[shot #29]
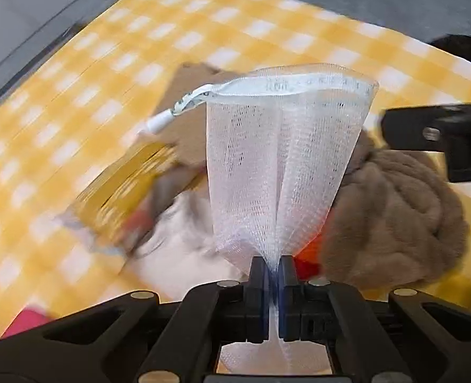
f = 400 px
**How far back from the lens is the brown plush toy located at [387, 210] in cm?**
21.9 cm

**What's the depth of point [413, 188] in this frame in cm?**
22.6 cm

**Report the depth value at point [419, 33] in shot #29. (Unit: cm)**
91.8 cm

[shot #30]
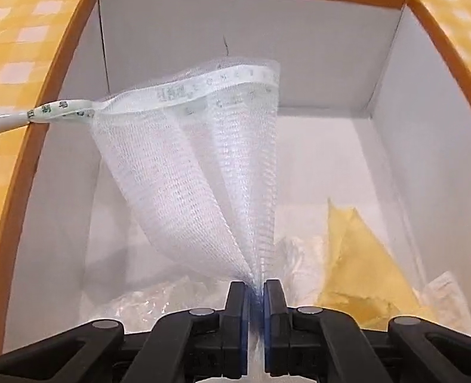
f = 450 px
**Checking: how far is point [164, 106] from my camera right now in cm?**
14.5 cm

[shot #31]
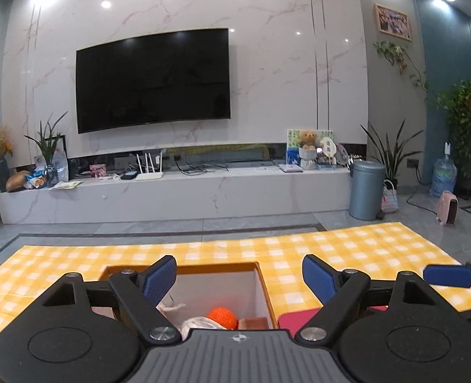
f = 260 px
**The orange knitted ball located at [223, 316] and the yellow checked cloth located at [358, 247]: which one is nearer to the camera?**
the orange knitted ball

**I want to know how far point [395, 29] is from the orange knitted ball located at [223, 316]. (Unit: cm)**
269.0 cm

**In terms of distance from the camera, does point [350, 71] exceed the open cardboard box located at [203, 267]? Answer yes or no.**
yes

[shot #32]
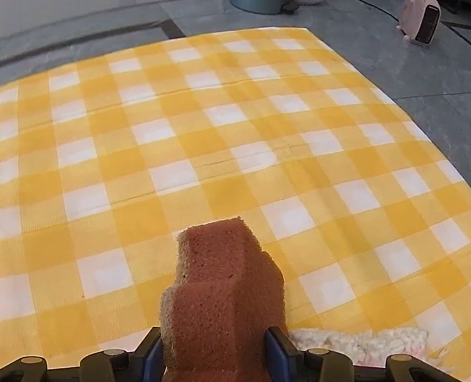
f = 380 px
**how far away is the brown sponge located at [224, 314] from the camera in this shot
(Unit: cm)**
11.7 cm

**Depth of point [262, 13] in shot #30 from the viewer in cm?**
27.3 cm

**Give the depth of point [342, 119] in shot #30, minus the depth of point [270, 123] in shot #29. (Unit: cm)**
20.4 cm

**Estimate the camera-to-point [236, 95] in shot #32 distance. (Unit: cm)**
33.2 cm

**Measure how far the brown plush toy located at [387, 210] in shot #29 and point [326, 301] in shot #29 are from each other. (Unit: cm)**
14.0 cm

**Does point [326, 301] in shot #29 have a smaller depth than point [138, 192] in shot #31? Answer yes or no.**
yes

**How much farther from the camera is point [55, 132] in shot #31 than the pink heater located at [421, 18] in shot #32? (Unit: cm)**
41.2 cm

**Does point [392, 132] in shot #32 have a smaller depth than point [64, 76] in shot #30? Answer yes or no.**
no

